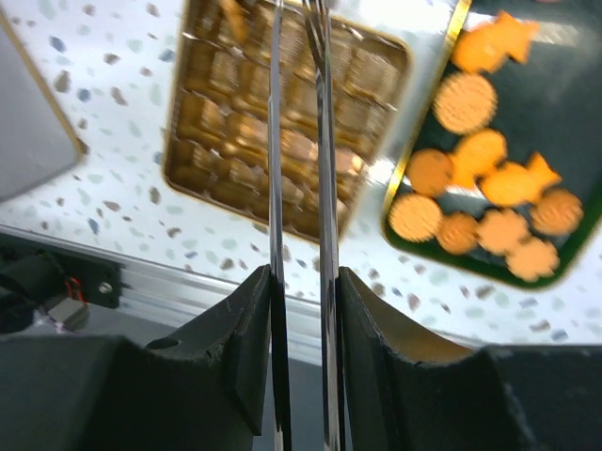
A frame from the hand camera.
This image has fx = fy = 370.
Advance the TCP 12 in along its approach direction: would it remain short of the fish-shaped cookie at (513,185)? No
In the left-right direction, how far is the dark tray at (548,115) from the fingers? Close to 8.1 in to the right.
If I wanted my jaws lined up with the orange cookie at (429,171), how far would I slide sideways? 4.3 in to the right to line up with the orange cookie at (429,171).
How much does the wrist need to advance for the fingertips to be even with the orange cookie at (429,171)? 6.8 in from the fingertips.
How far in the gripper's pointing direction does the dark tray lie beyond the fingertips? The dark tray: 7.6 in.
